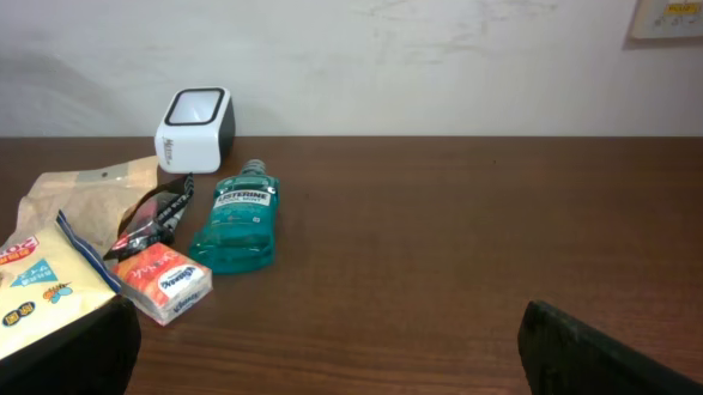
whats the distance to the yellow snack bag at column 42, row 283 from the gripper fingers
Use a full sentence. The gap between the jaw tips and the yellow snack bag at column 42, row 283 is about 11.4 in.
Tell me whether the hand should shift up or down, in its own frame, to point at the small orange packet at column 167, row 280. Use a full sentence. In the tool frame, pointing straight at the small orange packet at column 167, row 280 requires the gripper to move down.
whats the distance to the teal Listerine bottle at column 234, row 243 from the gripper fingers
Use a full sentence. The gap between the jaw tips and the teal Listerine bottle at column 234, row 243 is about 10.7 in.
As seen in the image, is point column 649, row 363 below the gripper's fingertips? Yes.
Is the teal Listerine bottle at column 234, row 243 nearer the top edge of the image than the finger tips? Yes.
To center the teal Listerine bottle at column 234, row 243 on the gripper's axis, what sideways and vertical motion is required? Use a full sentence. The sideways and vertical offset from the gripper's axis to the teal Listerine bottle at column 234, row 243 is 3.3 in left and 5.1 in down.
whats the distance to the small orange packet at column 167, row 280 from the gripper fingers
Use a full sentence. The gap between the jaw tips and the small orange packet at column 167, row 280 is about 10.2 in.
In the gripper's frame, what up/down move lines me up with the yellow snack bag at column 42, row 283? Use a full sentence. The up/down offset of the yellow snack bag at column 42, row 283 from the tool axis, in gripper coordinates, is 4.7 in down.
